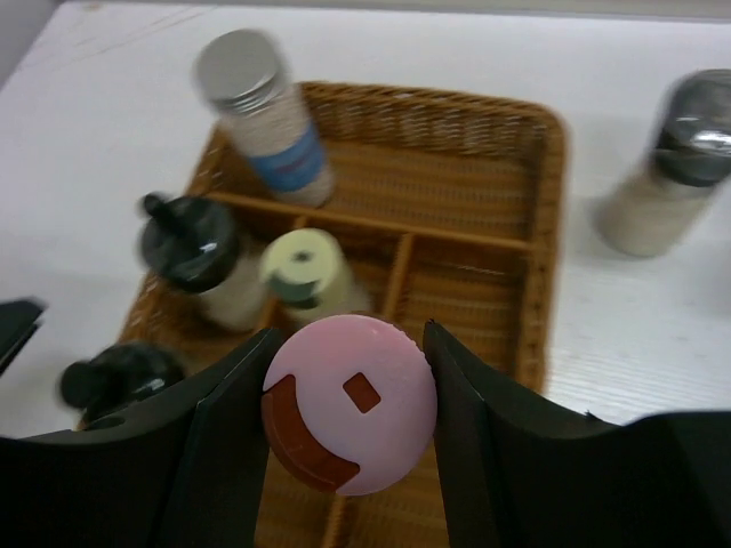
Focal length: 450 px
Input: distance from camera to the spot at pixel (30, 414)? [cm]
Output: ~38 centimeters
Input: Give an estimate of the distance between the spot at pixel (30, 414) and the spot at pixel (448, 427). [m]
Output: ~0.42 meters
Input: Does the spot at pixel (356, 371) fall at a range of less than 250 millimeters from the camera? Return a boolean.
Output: true
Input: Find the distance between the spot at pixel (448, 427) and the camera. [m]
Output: ~0.10 meters
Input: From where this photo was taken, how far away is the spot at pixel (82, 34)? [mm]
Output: ~576 millimeters
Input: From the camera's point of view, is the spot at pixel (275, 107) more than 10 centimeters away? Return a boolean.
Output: true
